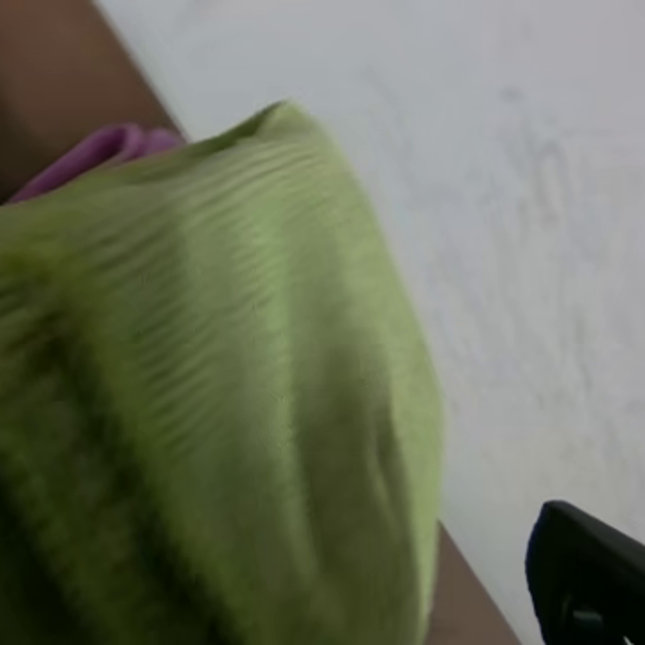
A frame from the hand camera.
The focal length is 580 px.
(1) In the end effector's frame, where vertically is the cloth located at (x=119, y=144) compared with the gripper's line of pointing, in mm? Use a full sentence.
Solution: Relative to where the jaws point in the wrist view, the cloth located at (x=119, y=144) is 34 mm up.
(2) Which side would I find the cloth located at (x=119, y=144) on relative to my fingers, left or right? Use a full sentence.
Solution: Measured against the claw, the cloth located at (x=119, y=144) lies left.
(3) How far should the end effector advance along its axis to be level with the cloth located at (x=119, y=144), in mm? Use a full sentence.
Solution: The gripper's remaining advance to be level with the cloth located at (x=119, y=144) is 171 mm.
